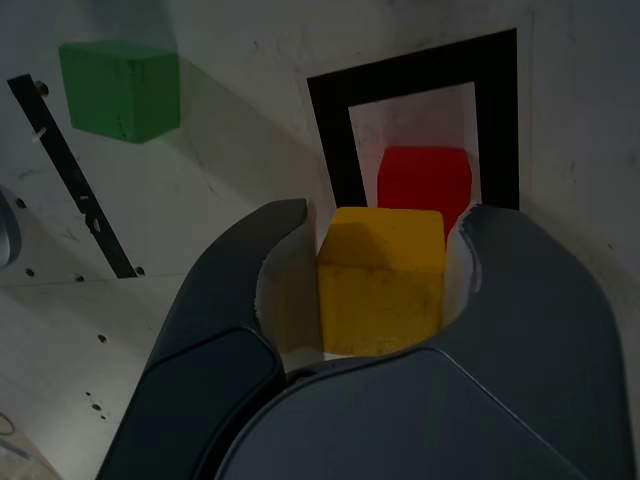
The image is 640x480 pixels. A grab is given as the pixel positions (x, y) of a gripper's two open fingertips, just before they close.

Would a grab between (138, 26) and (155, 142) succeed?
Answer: Yes

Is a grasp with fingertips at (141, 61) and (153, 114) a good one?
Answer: No

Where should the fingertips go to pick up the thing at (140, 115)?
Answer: [[129, 17], [144, 145]]

